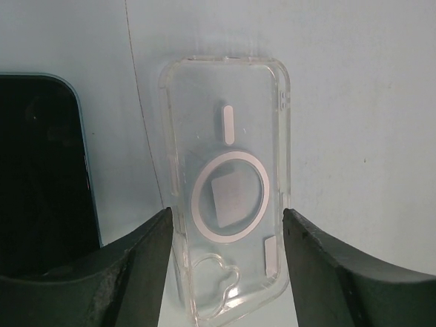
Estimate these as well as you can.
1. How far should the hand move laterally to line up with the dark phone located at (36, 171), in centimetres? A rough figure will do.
Left 8cm.
